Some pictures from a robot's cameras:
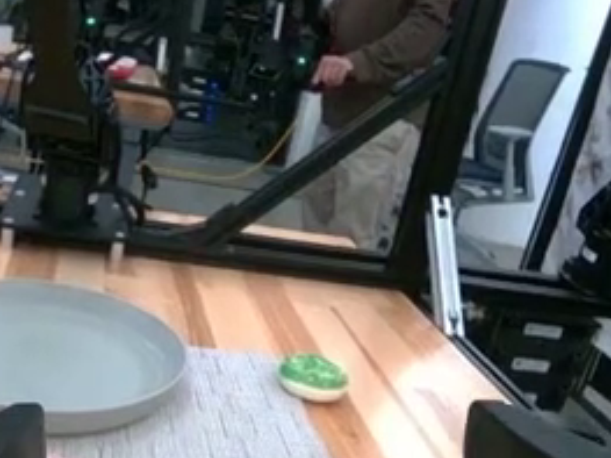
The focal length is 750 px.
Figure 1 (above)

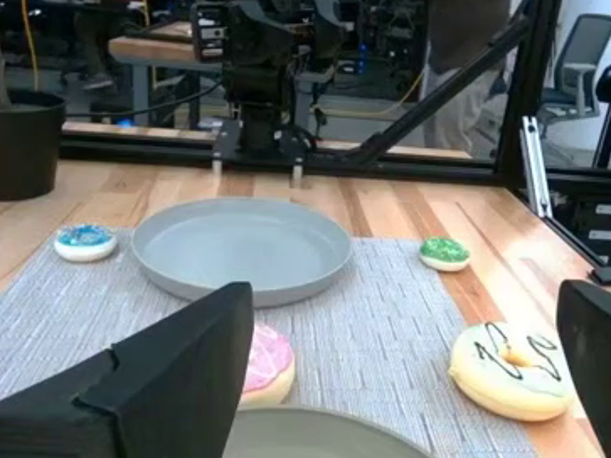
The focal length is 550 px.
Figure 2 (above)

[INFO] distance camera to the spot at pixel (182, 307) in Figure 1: 64.0 cm.
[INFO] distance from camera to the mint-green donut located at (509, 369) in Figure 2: 33.8 cm.
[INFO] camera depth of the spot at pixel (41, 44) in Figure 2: 377.4 cm.
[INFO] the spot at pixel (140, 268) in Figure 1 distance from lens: 71.2 cm.
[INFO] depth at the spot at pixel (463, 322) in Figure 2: 43.8 cm.
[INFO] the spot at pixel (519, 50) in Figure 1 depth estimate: 387.8 cm.
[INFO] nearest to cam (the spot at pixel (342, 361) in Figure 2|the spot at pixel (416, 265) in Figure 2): The spot at pixel (342, 361) in Figure 2.
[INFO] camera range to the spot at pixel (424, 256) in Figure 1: 82.6 cm.
